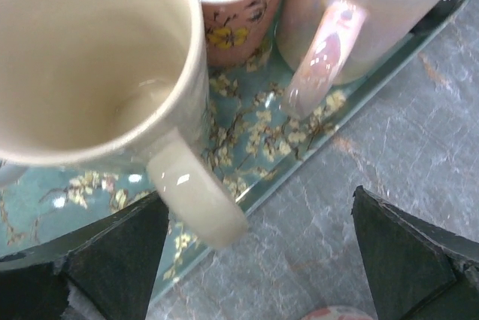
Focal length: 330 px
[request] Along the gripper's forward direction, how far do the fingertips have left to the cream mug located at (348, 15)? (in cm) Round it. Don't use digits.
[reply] Six centimetres.
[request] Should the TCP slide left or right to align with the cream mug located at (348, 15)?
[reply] Right.
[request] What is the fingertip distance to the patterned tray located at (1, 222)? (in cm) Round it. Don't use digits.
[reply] Twenty centimetres.
